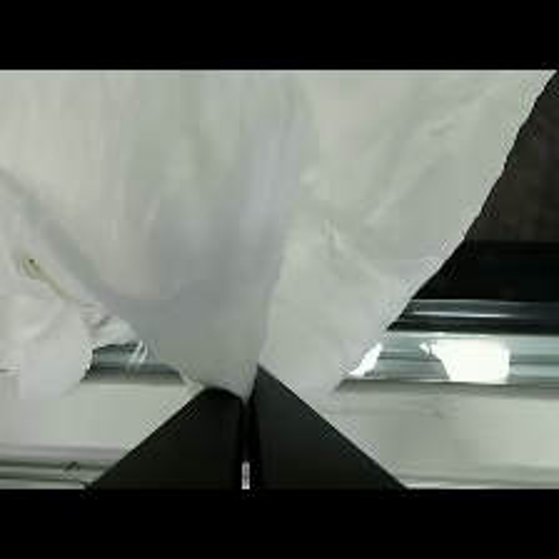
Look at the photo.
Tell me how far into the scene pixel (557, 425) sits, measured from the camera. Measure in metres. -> 0.404 m.
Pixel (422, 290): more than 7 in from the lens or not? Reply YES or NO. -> YES.
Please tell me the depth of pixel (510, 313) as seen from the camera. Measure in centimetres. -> 37.6 cm.
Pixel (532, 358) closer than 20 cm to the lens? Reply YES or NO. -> NO.
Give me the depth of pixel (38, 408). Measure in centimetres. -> 45.1 cm.
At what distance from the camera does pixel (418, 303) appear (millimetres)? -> 382 mm.
